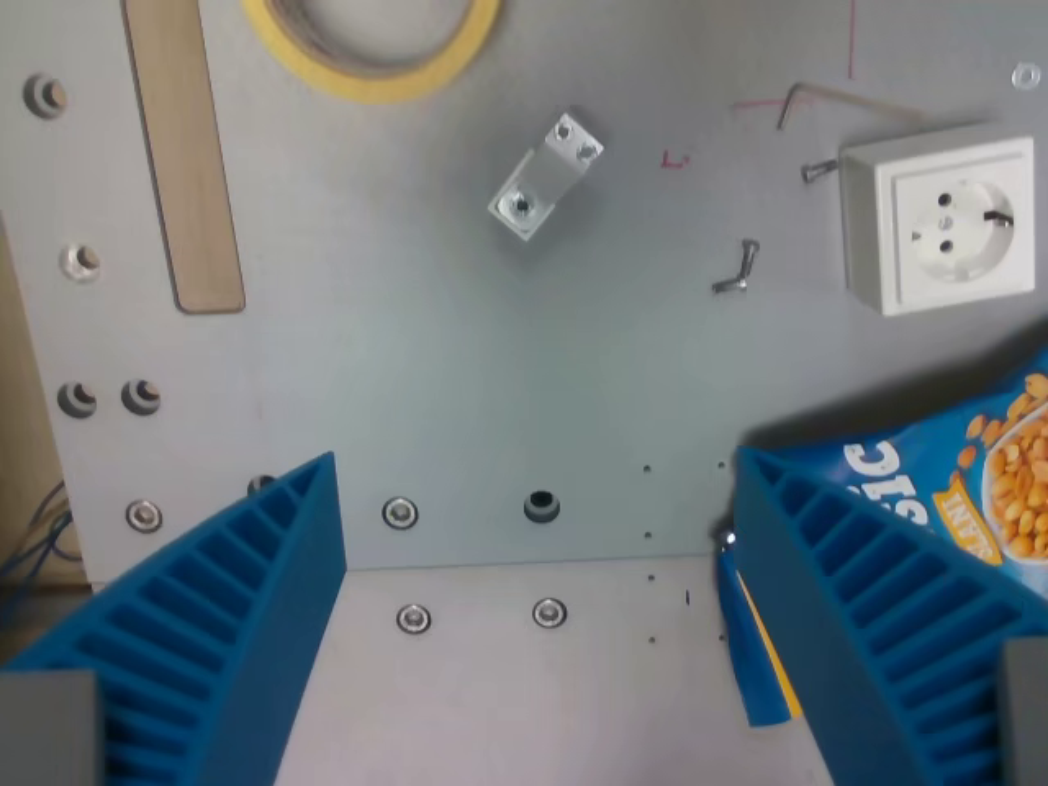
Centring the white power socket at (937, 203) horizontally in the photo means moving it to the left.
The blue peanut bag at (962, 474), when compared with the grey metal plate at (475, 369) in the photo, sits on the right.
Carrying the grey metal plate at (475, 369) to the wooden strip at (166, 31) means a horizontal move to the left in the frame.
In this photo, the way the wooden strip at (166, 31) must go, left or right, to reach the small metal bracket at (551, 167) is right.
